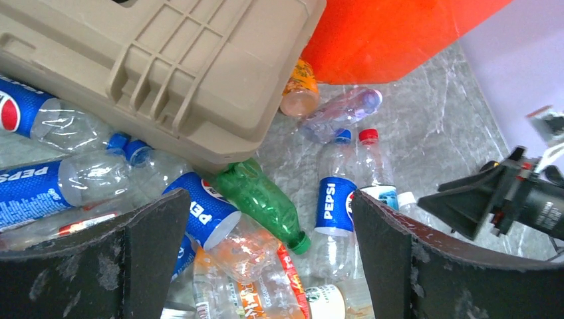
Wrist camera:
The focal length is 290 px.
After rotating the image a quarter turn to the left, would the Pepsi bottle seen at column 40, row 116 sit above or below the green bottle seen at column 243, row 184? below
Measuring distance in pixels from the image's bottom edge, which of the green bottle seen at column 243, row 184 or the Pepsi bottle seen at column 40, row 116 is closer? the green bottle
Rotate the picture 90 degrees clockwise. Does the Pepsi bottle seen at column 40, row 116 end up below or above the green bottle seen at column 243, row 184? above
